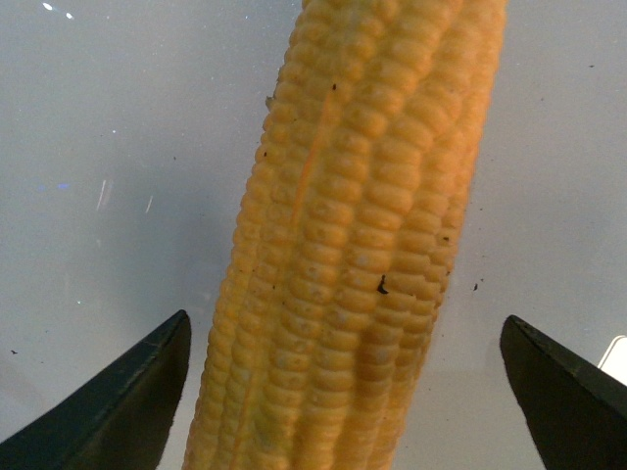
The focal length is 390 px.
From the viewpoint of this photo, the surface at (36, 48) is 12 centimeters away.
Relative to the camera, the surface at (575, 167) sits at a depth of 11 centimeters.
The surface at (96, 378) and the surface at (409, 112) sit about 7 centimeters from each other.
Looking through the camera, the surface at (96, 378) is about 7 centimeters away.
